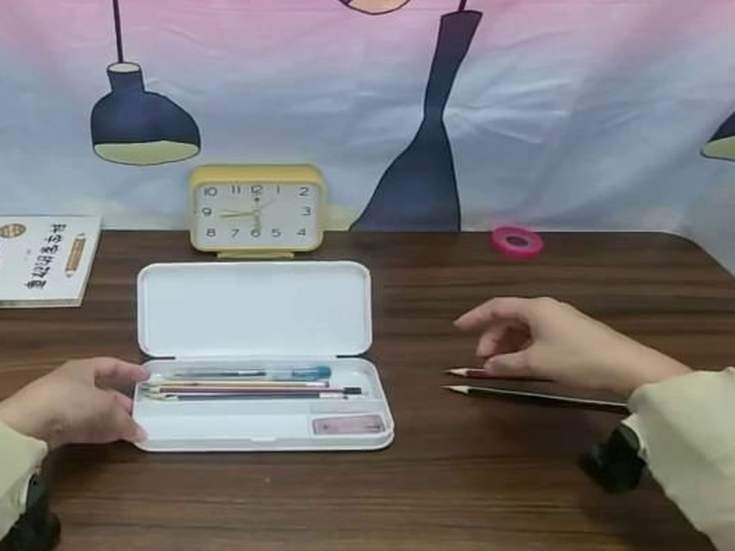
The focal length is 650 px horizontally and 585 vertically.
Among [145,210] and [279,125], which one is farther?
[145,210]

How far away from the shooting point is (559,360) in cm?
48.3

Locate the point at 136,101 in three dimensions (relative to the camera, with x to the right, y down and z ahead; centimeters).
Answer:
(-21.7, -18.5, 58.5)

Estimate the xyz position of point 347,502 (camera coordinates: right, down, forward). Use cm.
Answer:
(-1.7, 17.7, 49.0)

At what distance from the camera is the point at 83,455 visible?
0.48 m

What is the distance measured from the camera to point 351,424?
1.755 feet

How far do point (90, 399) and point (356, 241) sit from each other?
409mm

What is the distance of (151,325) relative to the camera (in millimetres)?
547

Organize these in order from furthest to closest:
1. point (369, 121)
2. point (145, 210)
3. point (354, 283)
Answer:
point (145, 210) > point (369, 121) > point (354, 283)

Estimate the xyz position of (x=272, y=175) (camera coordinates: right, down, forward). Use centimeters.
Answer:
(-9.9, -11.7, 68.0)

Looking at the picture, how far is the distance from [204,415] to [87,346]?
0.15 meters

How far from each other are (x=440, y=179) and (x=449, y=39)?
0.589 ft

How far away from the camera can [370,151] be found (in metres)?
0.69

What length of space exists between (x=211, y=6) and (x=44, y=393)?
14.44 inches

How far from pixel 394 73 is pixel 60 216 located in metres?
0.42

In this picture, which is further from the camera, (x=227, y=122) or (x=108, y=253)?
(x=108, y=253)

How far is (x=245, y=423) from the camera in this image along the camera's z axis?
51.0 cm

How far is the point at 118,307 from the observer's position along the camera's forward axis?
622 millimetres

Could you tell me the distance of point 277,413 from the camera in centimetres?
52.7

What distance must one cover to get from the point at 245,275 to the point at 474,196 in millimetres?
309

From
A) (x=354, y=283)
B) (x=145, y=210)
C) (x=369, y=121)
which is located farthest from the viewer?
(x=145, y=210)

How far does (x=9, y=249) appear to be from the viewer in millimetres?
650
